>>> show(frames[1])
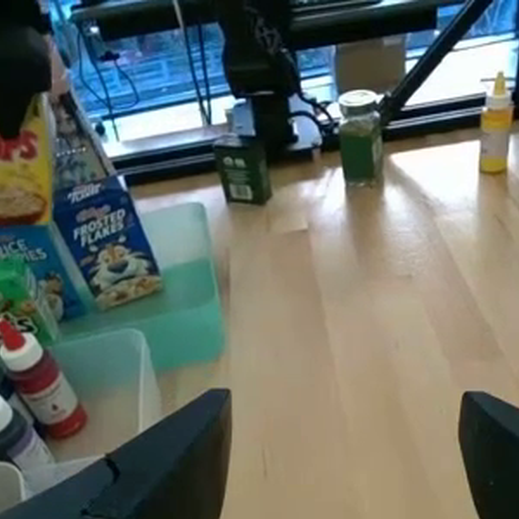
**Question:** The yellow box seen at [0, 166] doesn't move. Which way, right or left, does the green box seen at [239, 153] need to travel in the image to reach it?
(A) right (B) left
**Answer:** (B) left

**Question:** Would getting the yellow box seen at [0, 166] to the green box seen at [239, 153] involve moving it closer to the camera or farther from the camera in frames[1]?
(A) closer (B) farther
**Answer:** (B) farther

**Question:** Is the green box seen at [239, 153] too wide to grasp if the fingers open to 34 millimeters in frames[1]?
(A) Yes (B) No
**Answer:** (A) Yes

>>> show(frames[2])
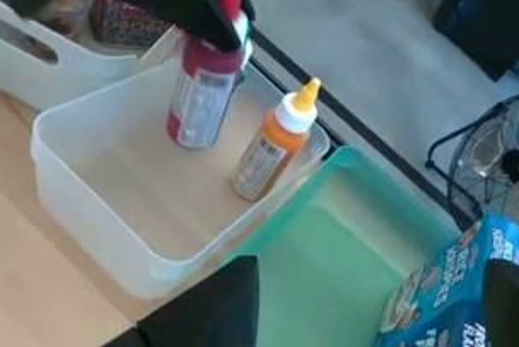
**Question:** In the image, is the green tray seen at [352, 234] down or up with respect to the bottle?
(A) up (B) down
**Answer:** (B) down

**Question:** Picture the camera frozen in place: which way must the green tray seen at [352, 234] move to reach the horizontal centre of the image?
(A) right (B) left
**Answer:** (B) left

